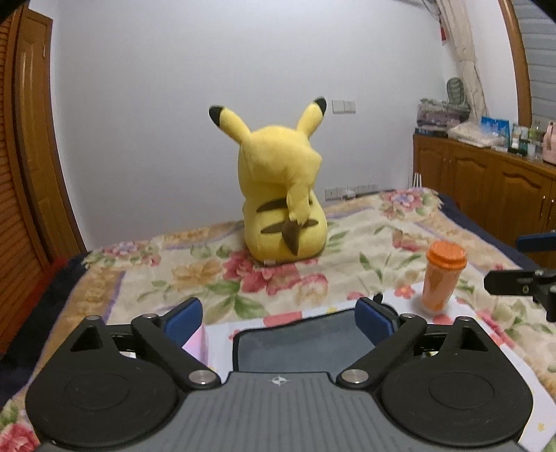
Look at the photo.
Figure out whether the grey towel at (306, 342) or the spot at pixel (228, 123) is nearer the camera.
grey towel at (306, 342)
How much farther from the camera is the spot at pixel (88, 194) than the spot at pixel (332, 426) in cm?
134.0
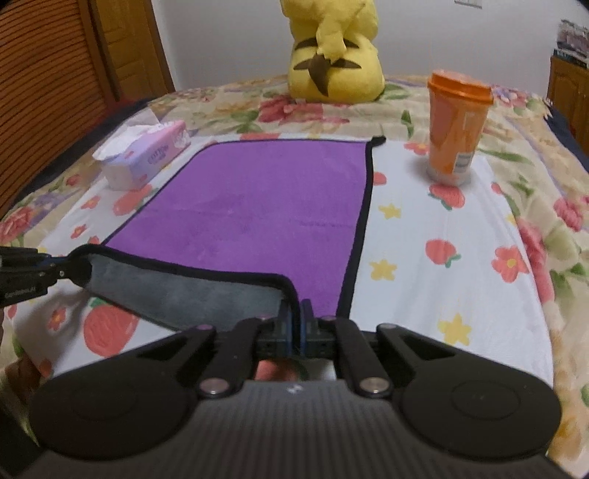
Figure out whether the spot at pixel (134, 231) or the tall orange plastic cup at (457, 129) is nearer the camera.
tall orange plastic cup at (457, 129)
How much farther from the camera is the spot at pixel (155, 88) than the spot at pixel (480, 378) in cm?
142.1
